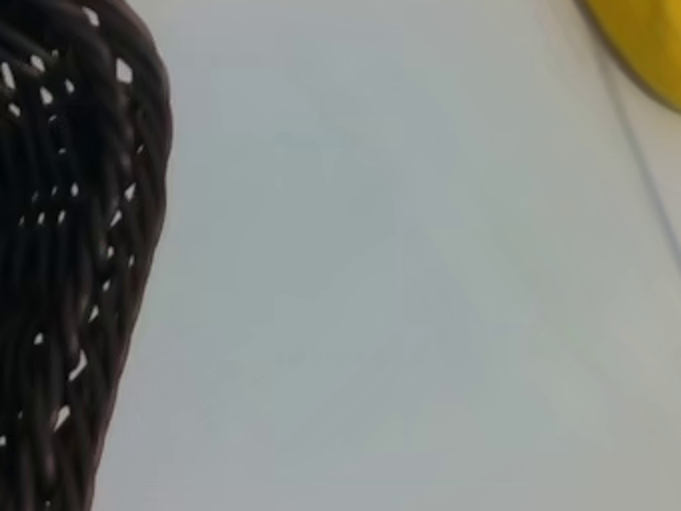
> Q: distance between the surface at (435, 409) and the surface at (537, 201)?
Just about 3.9 inches.
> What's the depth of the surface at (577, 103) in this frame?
Roughly 17.1 inches.
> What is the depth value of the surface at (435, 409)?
14.3 inches, roughly.
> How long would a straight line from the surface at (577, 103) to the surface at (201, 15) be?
~7.0 inches
